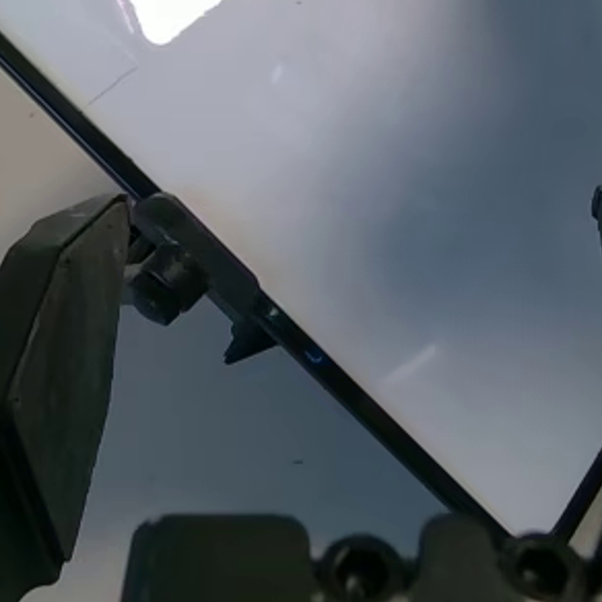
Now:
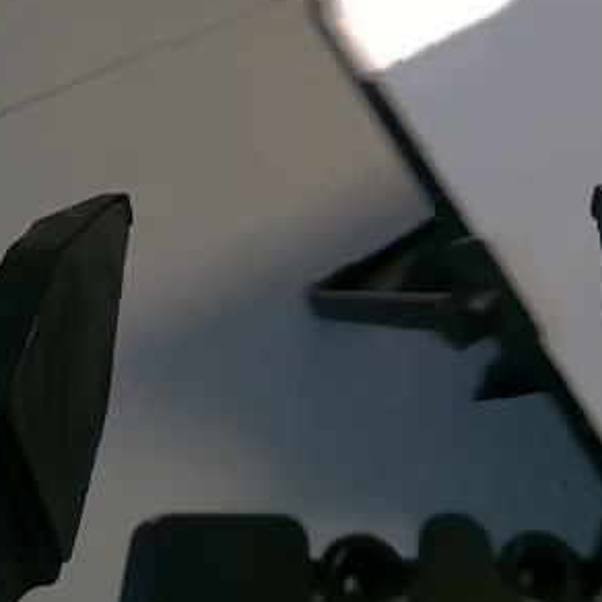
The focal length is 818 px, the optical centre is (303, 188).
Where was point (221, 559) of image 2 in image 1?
on the gripper
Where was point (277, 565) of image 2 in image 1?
on the gripper
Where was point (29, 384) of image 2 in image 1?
on the gripper
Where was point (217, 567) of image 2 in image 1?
on the gripper
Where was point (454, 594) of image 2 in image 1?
on the gripper
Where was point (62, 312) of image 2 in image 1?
on the gripper
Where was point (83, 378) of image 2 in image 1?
on the gripper
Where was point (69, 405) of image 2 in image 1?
on the gripper
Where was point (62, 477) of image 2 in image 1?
on the gripper
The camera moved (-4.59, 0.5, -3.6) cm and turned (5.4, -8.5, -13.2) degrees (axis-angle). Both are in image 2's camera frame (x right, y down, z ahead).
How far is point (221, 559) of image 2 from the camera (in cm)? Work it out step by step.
Same point in image 1: it moves with the camera, so can't triangulate
Depth by eye ≈ 5.6 cm
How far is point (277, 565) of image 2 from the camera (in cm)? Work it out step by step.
Same point in image 1: it moves with the camera, so can't triangulate
Depth by eye ≈ 5.6 cm
